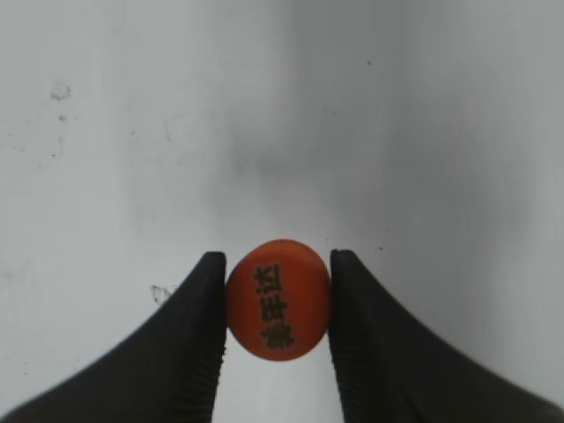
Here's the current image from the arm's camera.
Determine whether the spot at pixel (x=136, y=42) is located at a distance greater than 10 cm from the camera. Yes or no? yes
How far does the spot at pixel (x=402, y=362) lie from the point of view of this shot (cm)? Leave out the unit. 7.0
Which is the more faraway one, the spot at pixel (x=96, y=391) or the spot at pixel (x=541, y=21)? spot at pixel (x=541, y=21)
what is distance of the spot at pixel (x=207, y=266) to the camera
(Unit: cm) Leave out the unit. 10.6
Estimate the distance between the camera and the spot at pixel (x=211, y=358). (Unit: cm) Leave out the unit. 9.5
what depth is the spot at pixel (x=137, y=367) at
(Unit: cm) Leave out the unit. 6.9
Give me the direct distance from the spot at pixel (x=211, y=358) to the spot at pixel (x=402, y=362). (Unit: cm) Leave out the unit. 4.4
